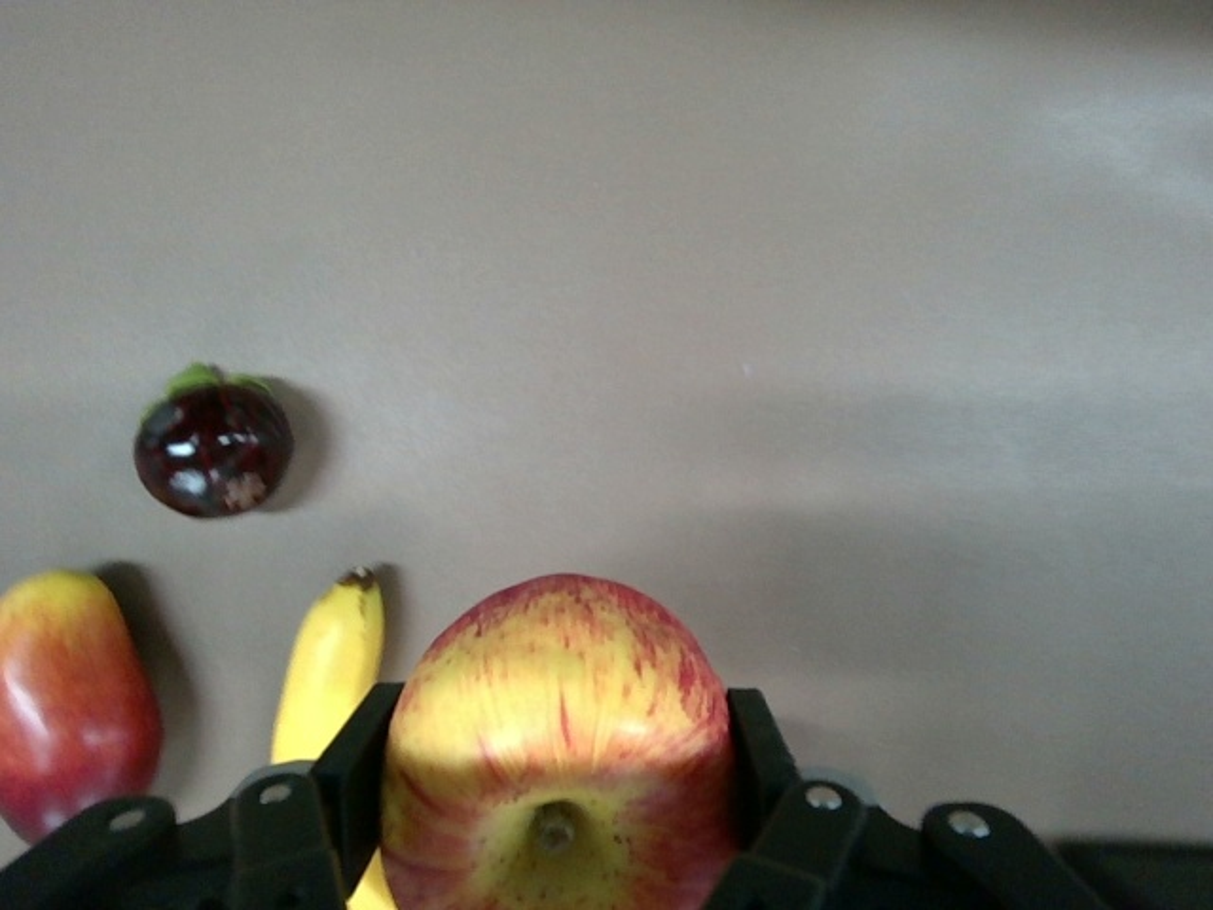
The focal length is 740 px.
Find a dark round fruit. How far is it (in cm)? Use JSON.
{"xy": [213, 440], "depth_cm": 29.8}
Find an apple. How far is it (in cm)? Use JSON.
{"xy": [560, 730], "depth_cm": 11.7}
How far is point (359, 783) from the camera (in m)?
0.13
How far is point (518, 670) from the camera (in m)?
0.12
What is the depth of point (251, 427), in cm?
30.4
